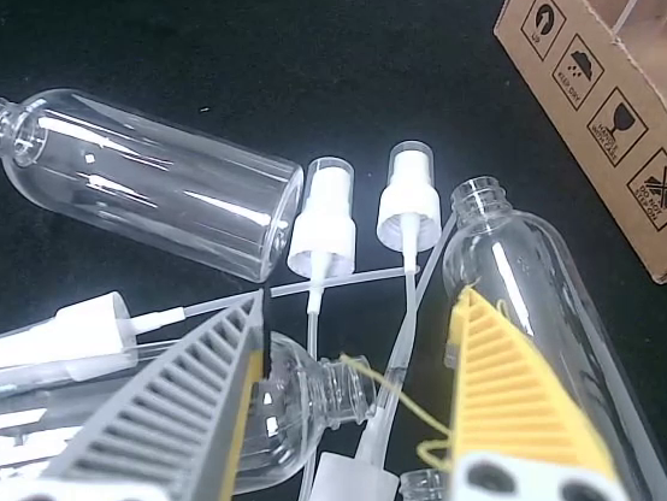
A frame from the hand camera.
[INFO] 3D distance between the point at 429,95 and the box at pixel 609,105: 0.081 meters
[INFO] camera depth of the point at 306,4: 0.294 meters
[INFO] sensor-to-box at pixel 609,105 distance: 0.219 meters
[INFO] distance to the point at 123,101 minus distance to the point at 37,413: 0.081 meters
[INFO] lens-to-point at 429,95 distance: 0.266 meters
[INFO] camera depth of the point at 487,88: 0.273 meters
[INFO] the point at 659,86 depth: 0.283 meters
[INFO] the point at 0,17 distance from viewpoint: 0.263 meters
